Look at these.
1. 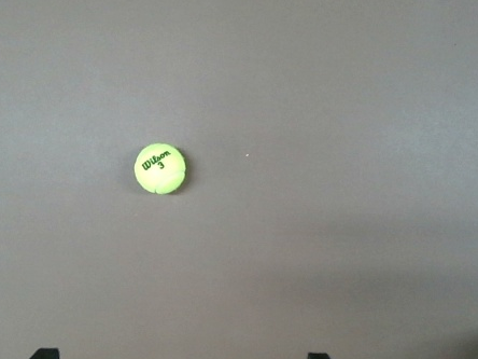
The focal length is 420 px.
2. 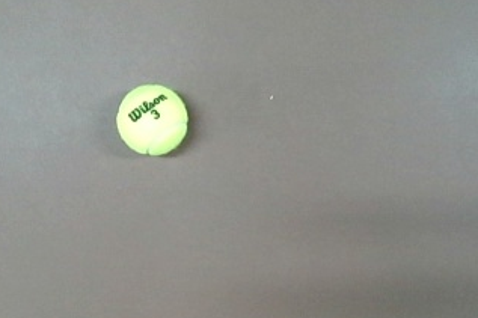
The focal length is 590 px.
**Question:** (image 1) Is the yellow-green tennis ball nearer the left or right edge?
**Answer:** left

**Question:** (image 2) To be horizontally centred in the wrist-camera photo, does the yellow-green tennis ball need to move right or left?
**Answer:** right

